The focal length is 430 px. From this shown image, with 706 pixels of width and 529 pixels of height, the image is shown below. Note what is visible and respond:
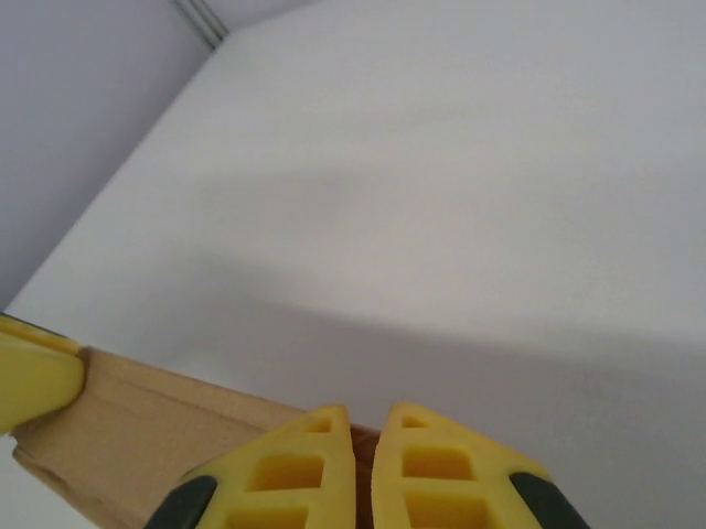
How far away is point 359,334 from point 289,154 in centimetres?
20.3

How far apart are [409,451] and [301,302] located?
0.19 m

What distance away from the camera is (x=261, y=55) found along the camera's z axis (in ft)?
1.81

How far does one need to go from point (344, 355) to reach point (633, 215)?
150mm

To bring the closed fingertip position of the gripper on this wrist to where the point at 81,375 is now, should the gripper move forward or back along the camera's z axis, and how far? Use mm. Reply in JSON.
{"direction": "forward", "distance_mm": 45}

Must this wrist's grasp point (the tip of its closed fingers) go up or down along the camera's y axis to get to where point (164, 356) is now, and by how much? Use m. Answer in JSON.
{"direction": "down", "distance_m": 0.028}

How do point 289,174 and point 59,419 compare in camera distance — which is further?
point 289,174

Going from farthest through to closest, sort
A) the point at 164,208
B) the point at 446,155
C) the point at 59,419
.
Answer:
the point at 164,208 > the point at 446,155 > the point at 59,419

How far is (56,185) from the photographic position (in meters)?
0.57

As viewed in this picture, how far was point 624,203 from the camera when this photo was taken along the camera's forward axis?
19.5 cm

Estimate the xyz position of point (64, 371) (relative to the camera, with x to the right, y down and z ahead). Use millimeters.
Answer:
(-92, 34, 135)

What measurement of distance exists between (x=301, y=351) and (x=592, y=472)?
146 mm

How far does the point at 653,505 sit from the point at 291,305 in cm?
19.1

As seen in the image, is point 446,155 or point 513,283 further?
point 446,155

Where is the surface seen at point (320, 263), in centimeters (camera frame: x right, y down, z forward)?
(-2.2, 0.0, 27.1)

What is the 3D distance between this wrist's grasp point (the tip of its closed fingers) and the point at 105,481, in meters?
0.07

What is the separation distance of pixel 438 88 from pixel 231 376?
9.73 inches

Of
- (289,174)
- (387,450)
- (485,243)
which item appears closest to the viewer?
(387,450)

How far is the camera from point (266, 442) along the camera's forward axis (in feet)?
0.24

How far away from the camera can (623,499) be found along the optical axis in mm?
137

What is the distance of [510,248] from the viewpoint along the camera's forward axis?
8.30 inches

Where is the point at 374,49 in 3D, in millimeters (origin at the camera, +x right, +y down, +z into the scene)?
(18, -204, 407)

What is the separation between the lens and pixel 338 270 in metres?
0.26

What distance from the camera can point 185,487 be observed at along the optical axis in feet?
0.20

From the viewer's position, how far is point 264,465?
0.225ft

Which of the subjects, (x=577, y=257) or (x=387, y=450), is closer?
(x=387, y=450)

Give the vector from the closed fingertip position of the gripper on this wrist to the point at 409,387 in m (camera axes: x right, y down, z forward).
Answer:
(0.024, 0.020, 0.102)
